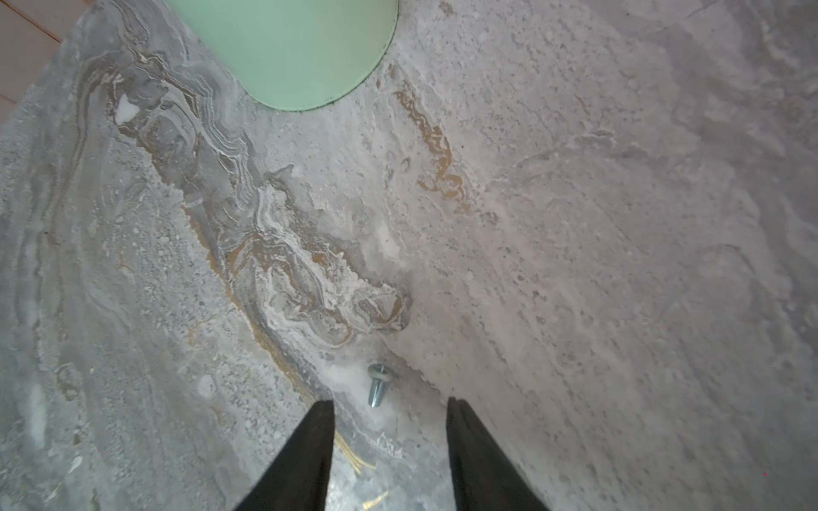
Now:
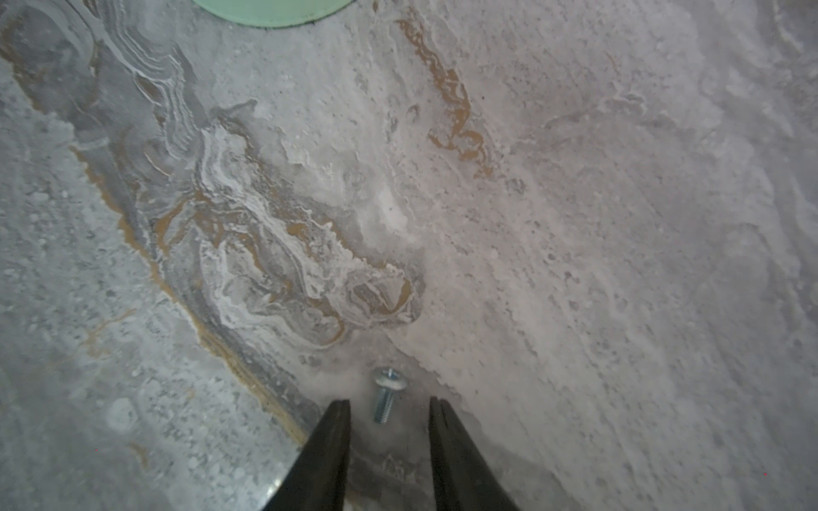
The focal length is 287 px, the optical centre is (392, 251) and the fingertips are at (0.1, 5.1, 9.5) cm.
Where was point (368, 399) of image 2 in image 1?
[367, 388]
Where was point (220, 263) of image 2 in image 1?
[267, 283]
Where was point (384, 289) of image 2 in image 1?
[381, 303]
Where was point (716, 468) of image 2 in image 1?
[686, 480]
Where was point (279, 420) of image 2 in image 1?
[304, 399]
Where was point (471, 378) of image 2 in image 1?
[449, 377]
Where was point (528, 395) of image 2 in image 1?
[497, 395]
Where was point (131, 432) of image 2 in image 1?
[211, 398]
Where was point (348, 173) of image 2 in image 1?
[356, 214]
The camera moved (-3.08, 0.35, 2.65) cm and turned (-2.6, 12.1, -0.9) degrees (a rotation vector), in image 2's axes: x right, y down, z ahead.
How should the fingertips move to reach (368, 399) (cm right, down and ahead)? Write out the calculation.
In image 1: (367, 388)
Lens distortion: small
With the camera's turn undone = (367, 388) rotated by (2.6, -12.1, 0.9) degrees = (303, 377)
Shift in x = 303 - 368 = -65 px
Pixels from centre = 303 - 392 = -89 px
Depth = (focal length * move right - pixels from centre * move ahead) / shift = (287 * (-3.08) - (-89) * 2.65) / (-65) = (-883.96 - (-235.85)) / (-65) = -648.11 / (-65) = 10.0 cm
Right of the camera ~ -0.8 cm
Down from the camera ~ 4.8 cm
From the fingertips = (right, down, depth) - fingertips = (-0.8, 4.8, 10.0) - (0.1, 5.1, 9.5) = (-0.9, -0.3, 0.5) cm
Between the fingers? maybe
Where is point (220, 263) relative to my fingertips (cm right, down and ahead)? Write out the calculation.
In image 1: (267, 283)
Lens distortion: small
With the camera's turn undone = (267, 283) rotated by (2.6, -12.1, 0.9) degrees = (187, 270)
Shift in x = 187 - 220 = -33 px
Pixels from centre = 187 - 392 = -205 px
Depth = (focal length * move right - pixels from centre * move ahead) / shift = (287 * (-3.08) - (-205) * 2.65) / (-33) = (-883.96 - (-543.25)) / (-33) = -340.71 / (-33) = 10.3 cm
Right of the camera = (x - centre x) * depth / focal length = (220 - 392) * 10.3 / 287 = -6.2 cm
Down from the camera = (y - centre y) * depth / focal length = (263 - 251) * 10.3 / 287 = 0.4 cm
From the fingertips = (right, down, depth) - fingertips = (-6.2, 0.4, 10.3) - (0.1, 5.1, 9.5) = (-6.3, -4.7, 0.8) cm
Between the fingers? no
